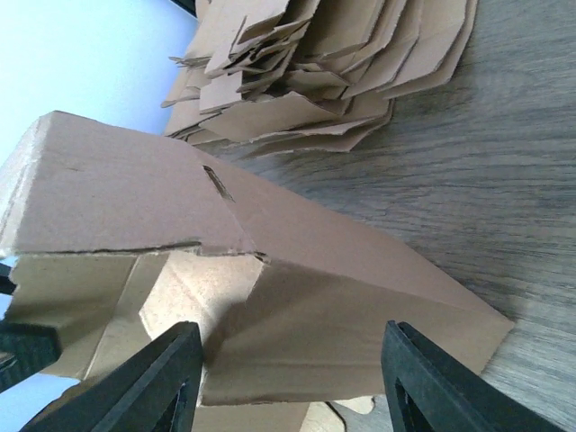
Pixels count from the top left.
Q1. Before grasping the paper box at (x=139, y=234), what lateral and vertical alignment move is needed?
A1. left: 3.5 cm and up: 3.5 cm

